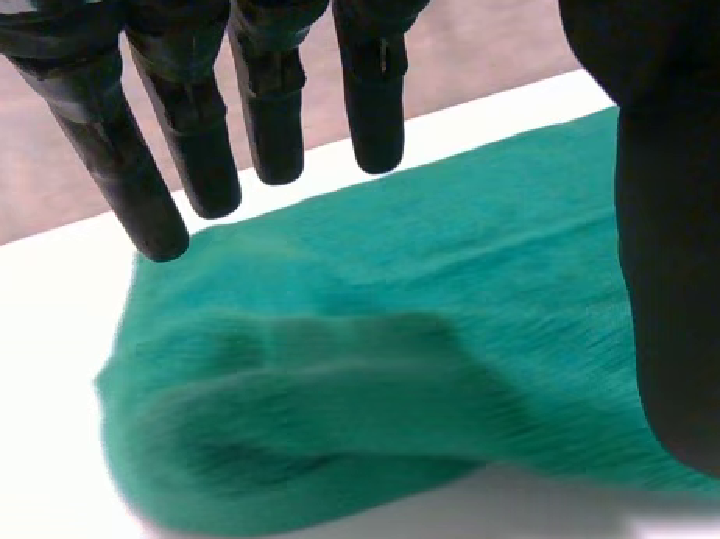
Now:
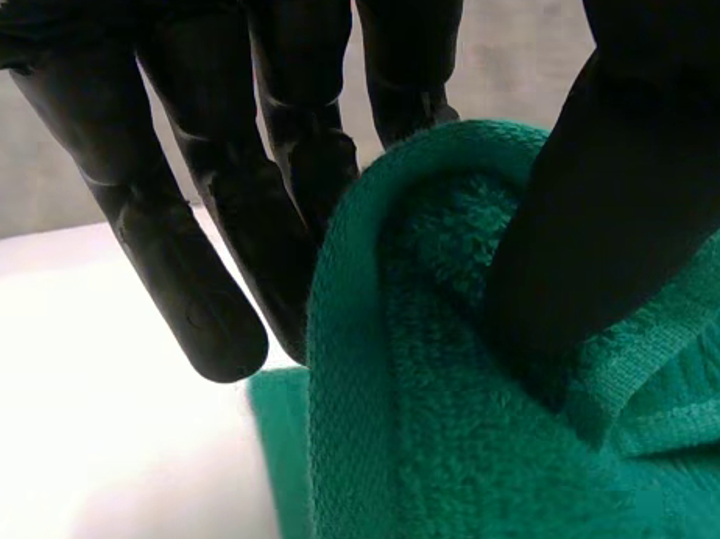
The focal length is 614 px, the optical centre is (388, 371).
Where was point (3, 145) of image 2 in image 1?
out of view
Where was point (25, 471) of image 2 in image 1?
out of view
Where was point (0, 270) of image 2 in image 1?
out of view
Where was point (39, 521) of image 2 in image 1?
out of view
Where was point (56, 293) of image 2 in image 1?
out of view
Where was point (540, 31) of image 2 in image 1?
out of view
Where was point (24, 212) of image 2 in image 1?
out of view
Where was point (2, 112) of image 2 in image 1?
out of view
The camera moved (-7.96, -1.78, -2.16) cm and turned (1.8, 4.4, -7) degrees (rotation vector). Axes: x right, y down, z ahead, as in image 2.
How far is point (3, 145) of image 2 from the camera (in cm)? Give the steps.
In image 1: out of view, so can't triangulate
Depth ≈ 58.5 cm
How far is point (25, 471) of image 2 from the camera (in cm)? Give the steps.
In image 1: out of view, so can't triangulate
Depth ≈ 25.4 cm
